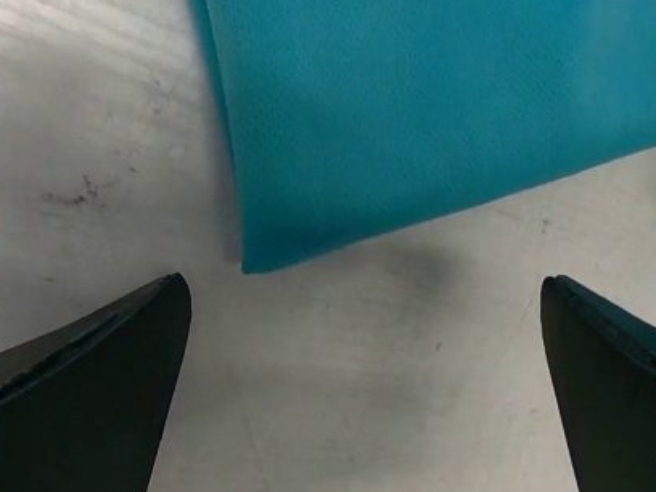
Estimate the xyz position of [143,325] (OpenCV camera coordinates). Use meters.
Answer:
(-0.035, 0.015, 0.127)

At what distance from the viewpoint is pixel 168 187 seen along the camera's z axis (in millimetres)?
151

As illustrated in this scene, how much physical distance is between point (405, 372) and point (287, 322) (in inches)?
1.70

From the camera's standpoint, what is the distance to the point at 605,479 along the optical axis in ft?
0.346

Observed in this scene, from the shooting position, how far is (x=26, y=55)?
134mm

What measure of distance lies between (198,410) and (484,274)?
0.093 metres

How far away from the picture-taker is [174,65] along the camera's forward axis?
0.146m

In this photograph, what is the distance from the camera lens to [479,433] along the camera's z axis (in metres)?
0.209

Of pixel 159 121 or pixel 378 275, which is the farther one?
pixel 378 275

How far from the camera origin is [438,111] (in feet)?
0.545

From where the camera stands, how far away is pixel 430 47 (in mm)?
161

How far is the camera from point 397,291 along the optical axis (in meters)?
0.184

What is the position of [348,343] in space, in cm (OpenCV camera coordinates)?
(0.6, 2.7, 18.0)

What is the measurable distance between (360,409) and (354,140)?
79 mm

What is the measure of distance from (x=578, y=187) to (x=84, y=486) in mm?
168

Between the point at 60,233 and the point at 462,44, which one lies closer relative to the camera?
the point at 60,233

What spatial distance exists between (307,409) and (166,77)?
9.5 cm

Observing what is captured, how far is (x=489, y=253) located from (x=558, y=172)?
0.108 ft

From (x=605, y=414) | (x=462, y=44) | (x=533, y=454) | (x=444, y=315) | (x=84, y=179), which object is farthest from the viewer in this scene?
(x=533, y=454)

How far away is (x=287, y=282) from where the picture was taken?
6.64 inches

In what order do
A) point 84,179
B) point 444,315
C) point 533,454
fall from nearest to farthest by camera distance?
point 84,179, point 444,315, point 533,454

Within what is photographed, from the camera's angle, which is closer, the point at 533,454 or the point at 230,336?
the point at 230,336

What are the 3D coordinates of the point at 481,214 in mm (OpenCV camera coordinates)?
(47, -10, 190)
